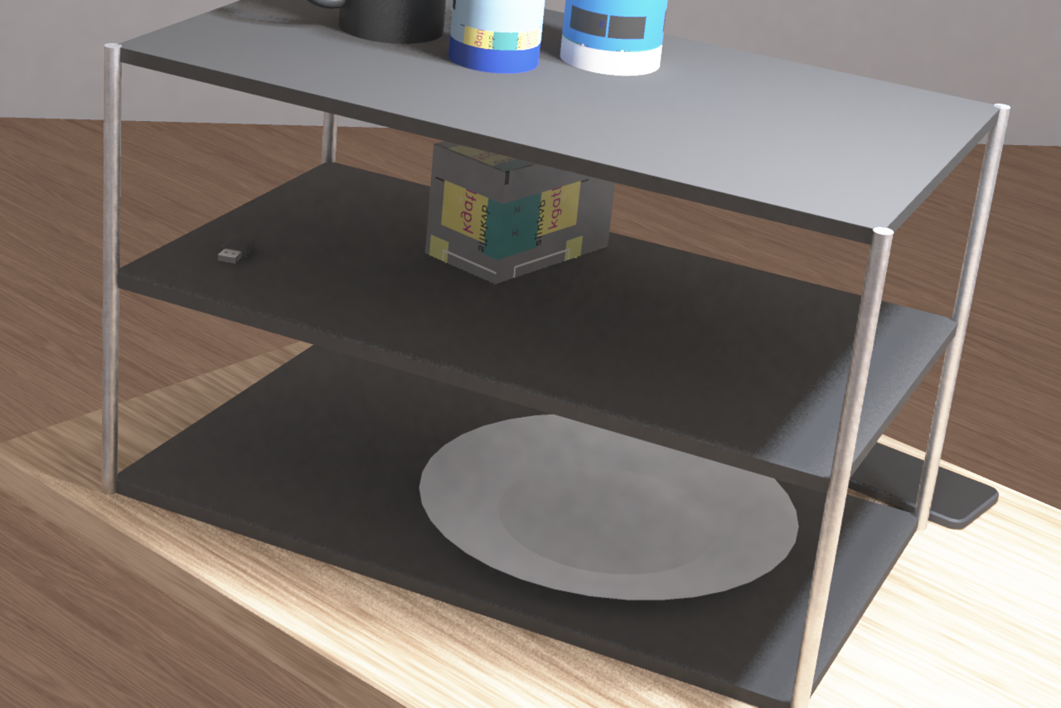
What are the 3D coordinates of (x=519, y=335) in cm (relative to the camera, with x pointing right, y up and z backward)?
(-0.7, 1.2, -127.7)

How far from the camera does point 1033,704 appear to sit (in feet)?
4.071

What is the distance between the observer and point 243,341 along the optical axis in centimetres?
381.6

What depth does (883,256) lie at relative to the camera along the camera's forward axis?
3.523ft

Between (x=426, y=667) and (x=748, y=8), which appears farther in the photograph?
(x=748, y=8)

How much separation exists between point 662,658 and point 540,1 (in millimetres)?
412

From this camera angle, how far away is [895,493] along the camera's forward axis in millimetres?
1459

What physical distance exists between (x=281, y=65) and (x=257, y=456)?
12.10 inches

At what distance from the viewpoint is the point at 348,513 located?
135.7cm

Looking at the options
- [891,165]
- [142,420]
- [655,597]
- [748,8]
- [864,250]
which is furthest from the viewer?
[748,8]

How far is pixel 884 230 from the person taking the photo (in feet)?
3.526

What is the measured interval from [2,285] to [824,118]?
9.708 feet

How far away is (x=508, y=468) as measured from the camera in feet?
4.658

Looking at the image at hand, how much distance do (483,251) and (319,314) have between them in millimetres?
130

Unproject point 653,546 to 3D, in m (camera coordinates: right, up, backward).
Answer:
(0.082, -0.128, -1.346)

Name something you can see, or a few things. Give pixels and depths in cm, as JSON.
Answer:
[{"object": "box", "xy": [511, 213], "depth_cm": 133.5}]

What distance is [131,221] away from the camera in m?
4.311

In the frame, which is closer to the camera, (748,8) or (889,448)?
(889,448)
